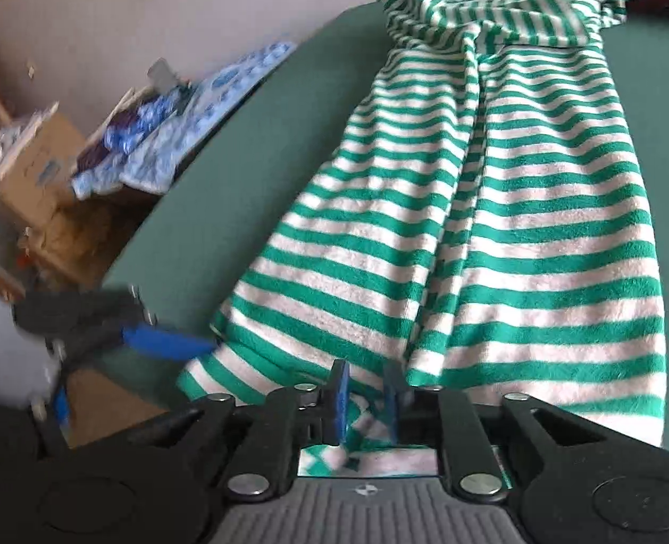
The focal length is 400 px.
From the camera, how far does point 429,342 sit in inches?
6.36

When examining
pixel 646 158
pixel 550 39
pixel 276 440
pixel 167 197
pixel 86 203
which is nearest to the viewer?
pixel 276 440

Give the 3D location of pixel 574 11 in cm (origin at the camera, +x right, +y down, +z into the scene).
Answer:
(21.0, -24.2, 25.2)

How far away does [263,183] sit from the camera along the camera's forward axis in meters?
0.351

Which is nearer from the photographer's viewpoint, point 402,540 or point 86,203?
point 402,540

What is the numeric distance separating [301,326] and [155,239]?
0.926 feet

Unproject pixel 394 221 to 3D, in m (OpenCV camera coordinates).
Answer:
(0.033, -0.029, 0.219)

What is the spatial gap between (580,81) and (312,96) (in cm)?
30.2

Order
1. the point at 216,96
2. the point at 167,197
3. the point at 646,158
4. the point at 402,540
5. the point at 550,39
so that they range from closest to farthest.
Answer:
the point at 402,540, the point at 646,158, the point at 550,39, the point at 167,197, the point at 216,96

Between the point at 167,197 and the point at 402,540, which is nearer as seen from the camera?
the point at 402,540

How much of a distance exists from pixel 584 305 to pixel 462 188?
0.102 metres

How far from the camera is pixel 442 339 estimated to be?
161 mm

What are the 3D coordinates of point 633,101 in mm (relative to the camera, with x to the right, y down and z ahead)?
(210, -127, 204)

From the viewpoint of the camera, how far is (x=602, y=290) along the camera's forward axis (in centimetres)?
14.0

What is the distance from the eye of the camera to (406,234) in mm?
210

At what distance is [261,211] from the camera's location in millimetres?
322

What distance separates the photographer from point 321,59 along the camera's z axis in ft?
1.713

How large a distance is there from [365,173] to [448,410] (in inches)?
7.98

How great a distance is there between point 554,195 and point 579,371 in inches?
4.09

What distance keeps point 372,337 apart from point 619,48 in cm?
34.1

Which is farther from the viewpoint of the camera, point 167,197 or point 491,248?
point 167,197

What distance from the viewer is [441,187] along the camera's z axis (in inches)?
8.55

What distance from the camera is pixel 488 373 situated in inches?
5.46
